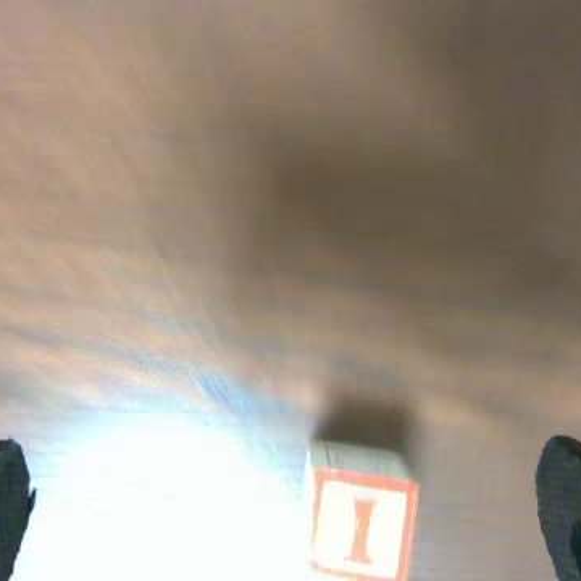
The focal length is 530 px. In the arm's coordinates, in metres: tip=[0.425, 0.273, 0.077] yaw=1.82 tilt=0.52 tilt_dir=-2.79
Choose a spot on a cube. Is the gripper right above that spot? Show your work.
Cube: at (363, 491)
Spot straight below the gripper: (289, 411)
Gap right in the image ~ 0.022 m
Gap up in the image ~ -0.019 m
Image right, in the arm's axes = (cos(yaw), sin(yaw)) = (cos(1.82), sin(1.82)) = (-0.247, 0.969)
Image up, in the arm's axes = (-sin(yaw), cos(yaw)) = (-0.969, -0.247)
Move = gap right * image right + gap up * image up = 0.022 * (-0.247, 0.969) + (-0.019) * (-0.969, -0.247) = (0.013, 0.026) m
Target = tip + move = (0.425, 0.273) + (0.013, 0.026) = (0.438, 0.299) m
Length of the move = sqrt(0.013**2 + 0.026**2) = 0.029 m
Lined up (within 0.02 m)? 0.029 >= 0.02, so no
